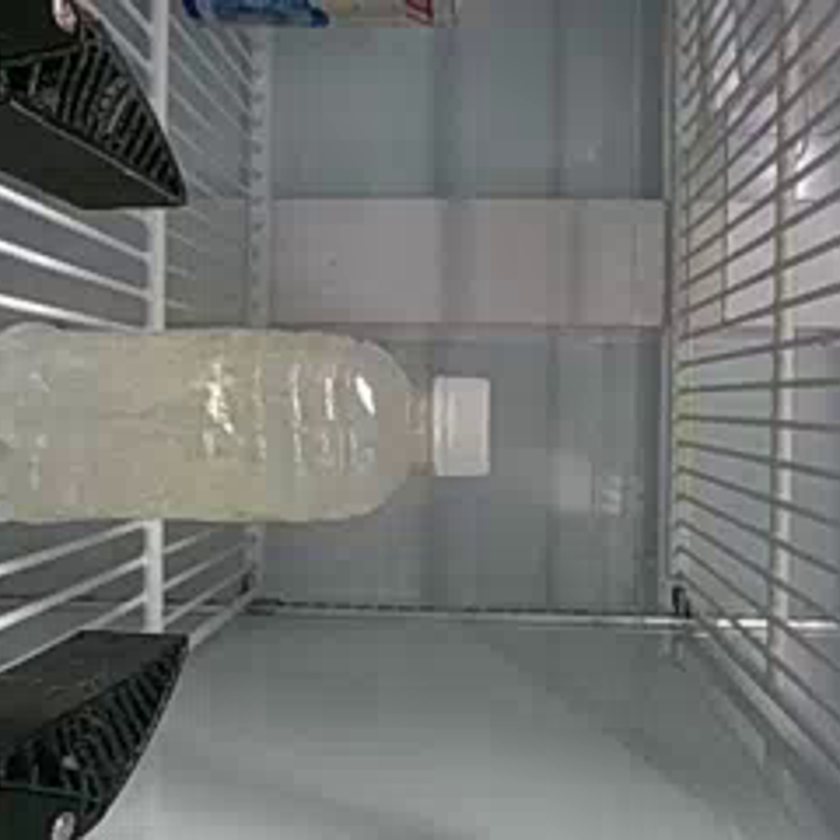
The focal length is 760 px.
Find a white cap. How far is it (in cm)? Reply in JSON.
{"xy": [460, 393], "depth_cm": 22.8}
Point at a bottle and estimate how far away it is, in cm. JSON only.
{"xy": [204, 425], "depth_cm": 21.6}
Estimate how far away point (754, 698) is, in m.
0.365
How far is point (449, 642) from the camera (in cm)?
44.0
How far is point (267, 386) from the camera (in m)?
0.220
